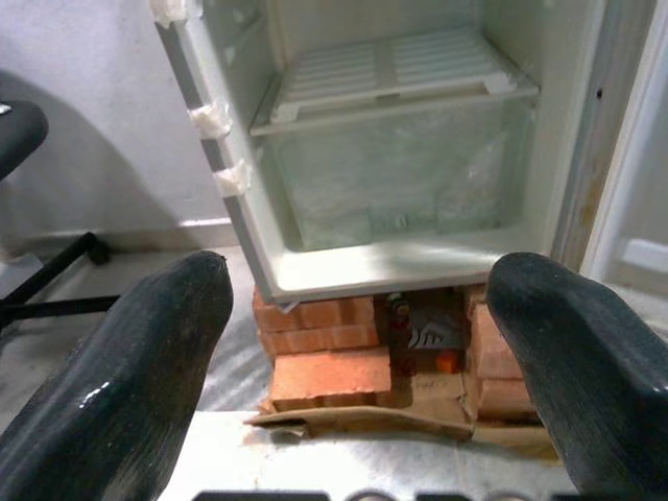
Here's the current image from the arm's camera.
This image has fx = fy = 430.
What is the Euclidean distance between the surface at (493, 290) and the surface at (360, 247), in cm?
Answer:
60.7 cm.
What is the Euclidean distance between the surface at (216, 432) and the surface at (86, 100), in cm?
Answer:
77.0 cm.
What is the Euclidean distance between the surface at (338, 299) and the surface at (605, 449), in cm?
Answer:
63.5 cm.
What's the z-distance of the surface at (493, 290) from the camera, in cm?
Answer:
9.9 cm.
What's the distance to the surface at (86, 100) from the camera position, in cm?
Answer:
94.6 cm.
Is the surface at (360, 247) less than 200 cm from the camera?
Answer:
Yes.
